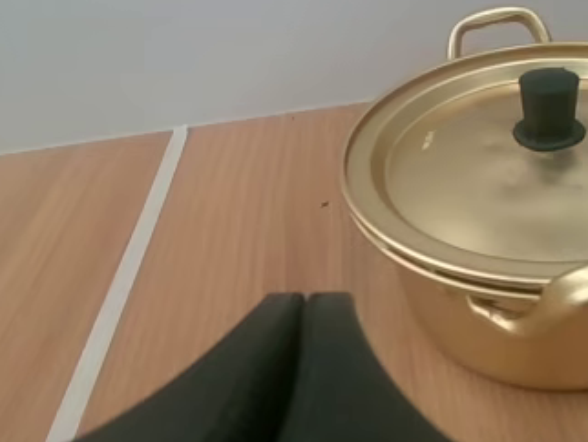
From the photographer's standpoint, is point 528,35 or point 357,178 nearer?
point 357,178

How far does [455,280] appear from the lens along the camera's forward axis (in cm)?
22.8

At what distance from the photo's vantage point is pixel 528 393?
10.57 inches

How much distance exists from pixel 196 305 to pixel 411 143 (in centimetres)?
13.4

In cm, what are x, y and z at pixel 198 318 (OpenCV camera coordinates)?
(-4.4, 4.5, 34.8)

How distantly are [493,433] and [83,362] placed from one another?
0.611ft

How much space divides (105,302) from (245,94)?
0.188 m

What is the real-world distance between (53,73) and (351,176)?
0.978ft

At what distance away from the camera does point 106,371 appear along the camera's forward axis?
1.093 feet

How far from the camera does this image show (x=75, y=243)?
42.4 cm

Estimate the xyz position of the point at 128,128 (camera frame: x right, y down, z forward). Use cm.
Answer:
(-11.6, -6.7, 52.2)

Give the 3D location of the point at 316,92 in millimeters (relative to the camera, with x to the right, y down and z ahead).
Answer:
(16, -90, 493)

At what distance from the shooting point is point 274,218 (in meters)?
0.402

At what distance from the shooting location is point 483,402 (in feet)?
0.889

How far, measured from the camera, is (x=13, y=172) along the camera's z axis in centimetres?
51.4

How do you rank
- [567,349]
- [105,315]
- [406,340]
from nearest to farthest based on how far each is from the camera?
1. [567,349]
2. [406,340]
3. [105,315]

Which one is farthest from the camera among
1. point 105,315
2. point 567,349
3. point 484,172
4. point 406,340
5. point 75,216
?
point 75,216

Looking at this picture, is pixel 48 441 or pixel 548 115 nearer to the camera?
pixel 548 115

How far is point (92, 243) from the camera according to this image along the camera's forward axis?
42.0 centimetres

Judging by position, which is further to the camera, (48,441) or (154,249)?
(154,249)

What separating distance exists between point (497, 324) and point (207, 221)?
0.723 feet

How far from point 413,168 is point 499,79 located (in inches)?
3.15

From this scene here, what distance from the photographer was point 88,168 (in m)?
0.496
